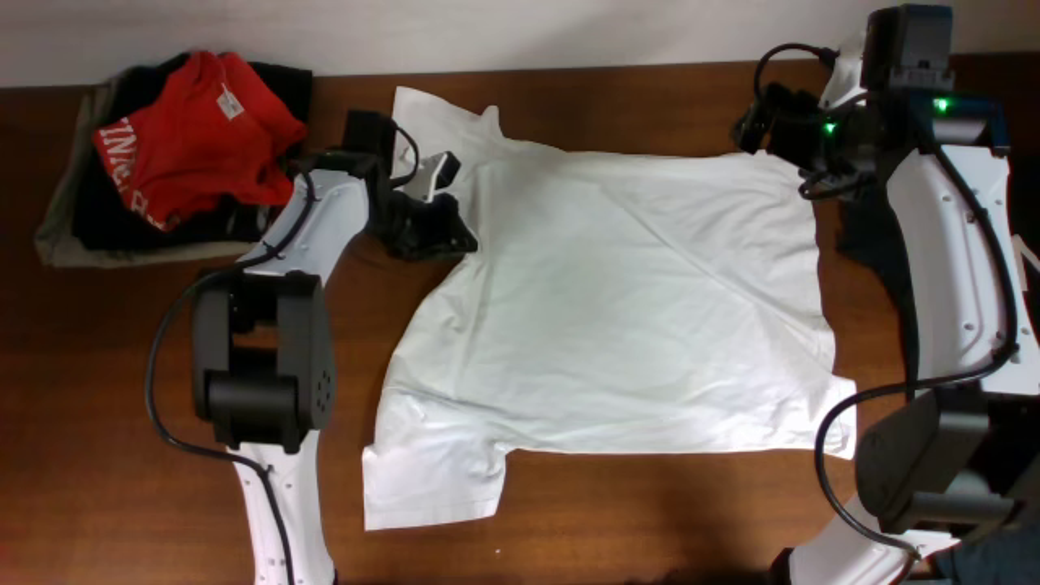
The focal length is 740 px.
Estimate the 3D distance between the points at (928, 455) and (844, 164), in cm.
30.5
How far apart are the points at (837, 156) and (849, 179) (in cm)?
7.1
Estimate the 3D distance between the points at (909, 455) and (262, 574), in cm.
52.1
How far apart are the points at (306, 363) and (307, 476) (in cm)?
13.2
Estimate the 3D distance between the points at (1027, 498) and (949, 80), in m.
0.318
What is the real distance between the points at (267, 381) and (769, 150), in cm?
49.3
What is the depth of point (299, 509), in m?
0.615
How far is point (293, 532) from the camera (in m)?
0.619
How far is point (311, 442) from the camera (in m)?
0.602
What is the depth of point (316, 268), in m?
0.591
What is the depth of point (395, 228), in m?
0.826
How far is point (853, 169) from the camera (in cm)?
66.8
